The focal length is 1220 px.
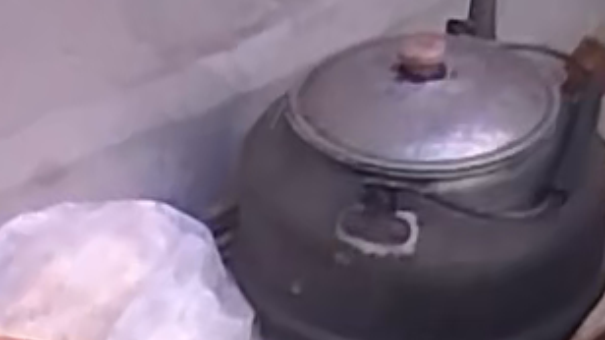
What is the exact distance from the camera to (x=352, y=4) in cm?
108.9

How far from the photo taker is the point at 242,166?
936 mm

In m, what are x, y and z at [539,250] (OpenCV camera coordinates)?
(0.147, 0.050, 0.761)

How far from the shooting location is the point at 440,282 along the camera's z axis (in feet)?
2.518

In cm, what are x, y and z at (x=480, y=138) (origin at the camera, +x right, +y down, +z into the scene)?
(11.3, -2.0, 78.1)

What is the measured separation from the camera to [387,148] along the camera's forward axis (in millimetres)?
796

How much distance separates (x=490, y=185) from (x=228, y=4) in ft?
1.218

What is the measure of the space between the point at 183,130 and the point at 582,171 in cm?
33.6

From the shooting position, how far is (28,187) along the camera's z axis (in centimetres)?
89.2

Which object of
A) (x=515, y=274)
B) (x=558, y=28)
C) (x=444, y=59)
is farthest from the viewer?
(x=558, y=28)

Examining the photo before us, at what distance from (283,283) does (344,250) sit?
0.315 feet

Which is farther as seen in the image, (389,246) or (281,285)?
(281,285)

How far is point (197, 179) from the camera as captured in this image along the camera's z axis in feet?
3.123

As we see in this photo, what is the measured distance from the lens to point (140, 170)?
943mm

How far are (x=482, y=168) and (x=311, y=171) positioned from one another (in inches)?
4.67

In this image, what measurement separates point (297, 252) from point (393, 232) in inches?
3.88

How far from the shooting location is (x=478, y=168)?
77.5 centimetres

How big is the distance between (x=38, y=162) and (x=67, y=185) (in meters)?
0.029

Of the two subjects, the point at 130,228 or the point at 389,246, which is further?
the point at 130,228

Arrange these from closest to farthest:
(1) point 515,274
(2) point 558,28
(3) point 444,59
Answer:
(1) point 515,274, (3) point 444,59, (2) point 558,28

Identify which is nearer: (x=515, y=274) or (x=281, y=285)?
(x=515, y=274)

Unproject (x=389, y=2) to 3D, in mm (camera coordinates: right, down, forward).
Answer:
(78, -149, 1104)

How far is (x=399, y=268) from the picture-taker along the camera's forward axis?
0.770 m
